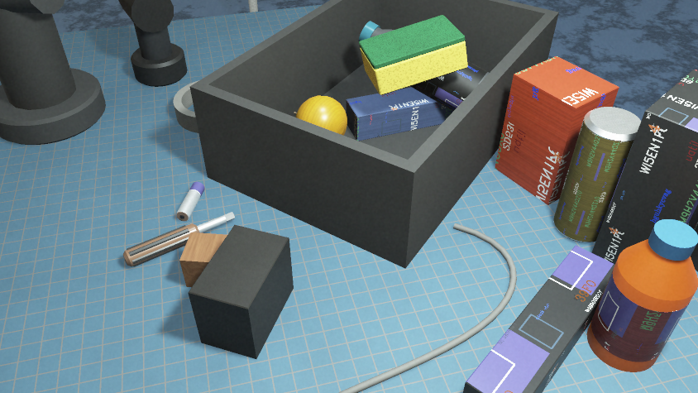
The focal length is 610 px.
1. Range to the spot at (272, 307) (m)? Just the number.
0.527
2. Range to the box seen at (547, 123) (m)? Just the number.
0.620
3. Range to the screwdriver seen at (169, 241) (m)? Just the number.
0.601
